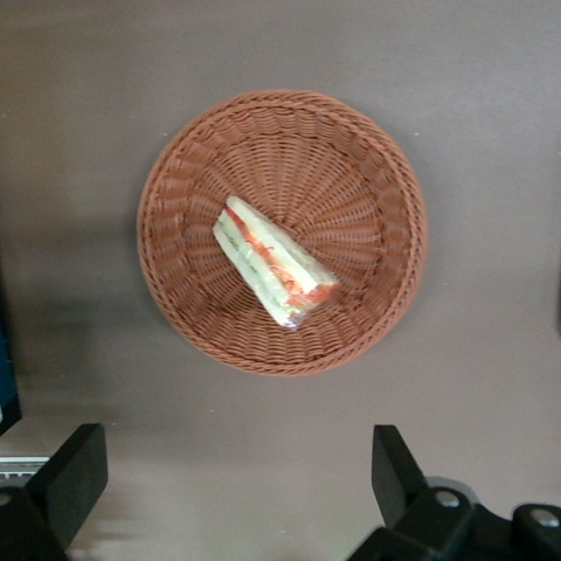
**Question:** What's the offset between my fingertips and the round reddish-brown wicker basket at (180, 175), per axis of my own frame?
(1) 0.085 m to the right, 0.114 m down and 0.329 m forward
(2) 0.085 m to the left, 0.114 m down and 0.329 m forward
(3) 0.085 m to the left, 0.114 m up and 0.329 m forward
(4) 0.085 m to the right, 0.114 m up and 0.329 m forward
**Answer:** 3

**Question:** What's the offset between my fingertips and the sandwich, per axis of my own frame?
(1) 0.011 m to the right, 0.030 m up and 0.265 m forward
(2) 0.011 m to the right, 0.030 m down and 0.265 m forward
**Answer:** 1

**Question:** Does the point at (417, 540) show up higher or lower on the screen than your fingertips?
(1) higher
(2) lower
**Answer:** 2

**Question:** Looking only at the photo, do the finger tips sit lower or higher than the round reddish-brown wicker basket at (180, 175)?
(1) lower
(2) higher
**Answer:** 1

